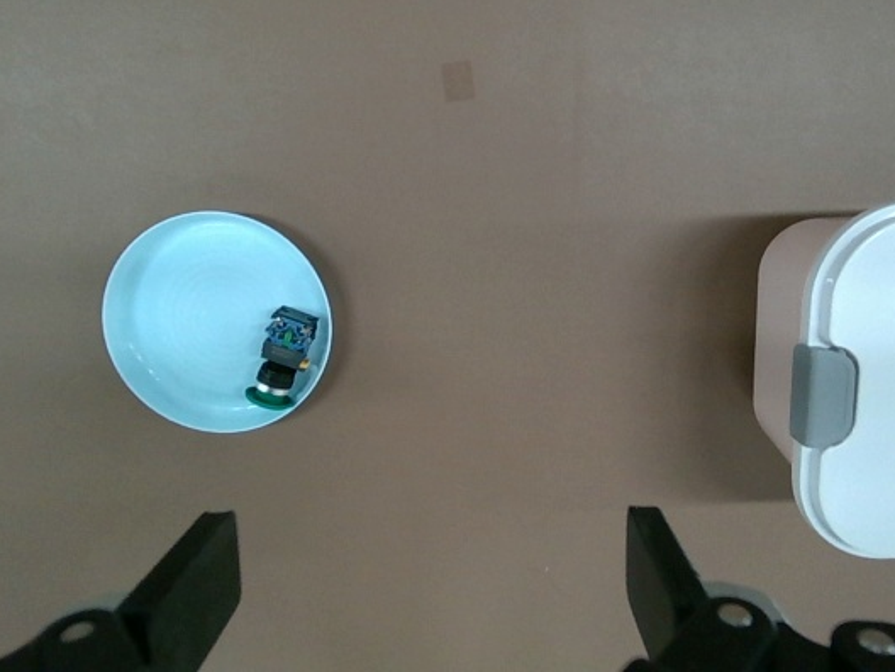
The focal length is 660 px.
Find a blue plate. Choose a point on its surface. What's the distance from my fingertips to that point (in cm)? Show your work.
Where the fingertips would meet: at (437, 521), depth ≈ 16.4 cm
Blue plate: at (192, 294), depth ≈ 54.0 cm
Forward = object depth - fingertip depth = 54.0 - 16.4 = 37.6 cm
Right of the fingertips ≈ -22.6 cm
Down from the fingertips ≈ -4.4 cm
Straight-line distance = √(forward² + right² + down²) = √(37.6² + (-22.6)² + (-4.4)²) = 44.1 cm
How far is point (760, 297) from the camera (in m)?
0.52
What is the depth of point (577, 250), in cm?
54.0
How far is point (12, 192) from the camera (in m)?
0.53
